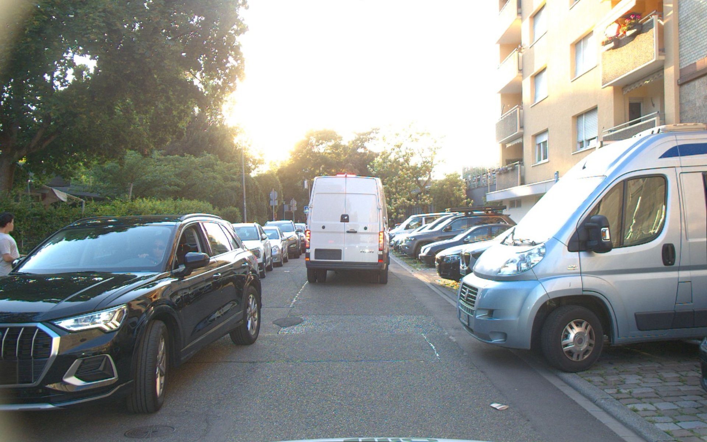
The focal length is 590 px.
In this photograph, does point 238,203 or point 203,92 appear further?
point 238,203

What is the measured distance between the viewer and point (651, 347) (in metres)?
7.07

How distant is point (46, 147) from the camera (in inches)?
638

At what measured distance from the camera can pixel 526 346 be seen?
6252mm

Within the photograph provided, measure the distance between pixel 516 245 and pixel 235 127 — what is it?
6753 cm

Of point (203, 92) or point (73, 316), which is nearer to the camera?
point (73, 316)

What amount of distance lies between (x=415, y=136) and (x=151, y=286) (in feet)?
215

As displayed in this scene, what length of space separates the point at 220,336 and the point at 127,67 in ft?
29.5

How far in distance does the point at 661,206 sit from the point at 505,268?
75.0 inches

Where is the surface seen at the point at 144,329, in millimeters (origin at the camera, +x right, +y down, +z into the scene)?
(-1694, 845, 4699)

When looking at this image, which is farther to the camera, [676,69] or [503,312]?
[676,69]

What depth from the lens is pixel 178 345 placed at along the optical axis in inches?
206

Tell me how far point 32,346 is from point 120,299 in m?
0.66

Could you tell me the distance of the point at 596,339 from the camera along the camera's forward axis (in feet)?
24.3

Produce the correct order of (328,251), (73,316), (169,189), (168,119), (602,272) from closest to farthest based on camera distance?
(73,316) < (602,272) < (328,251) < (168,119) < (169,189)

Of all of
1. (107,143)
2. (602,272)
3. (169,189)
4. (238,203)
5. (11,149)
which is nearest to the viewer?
(602,272)

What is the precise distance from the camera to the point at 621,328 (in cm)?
617

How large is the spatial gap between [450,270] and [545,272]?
26.6 ft

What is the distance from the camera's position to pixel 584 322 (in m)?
6.17

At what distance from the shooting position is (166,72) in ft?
47.4

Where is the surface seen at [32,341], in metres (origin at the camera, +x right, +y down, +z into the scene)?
(-2.28, 0.82, 4.16)

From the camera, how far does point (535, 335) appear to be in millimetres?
6250

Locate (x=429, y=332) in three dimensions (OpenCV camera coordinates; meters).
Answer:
(1.01, 1.57, 8.50)
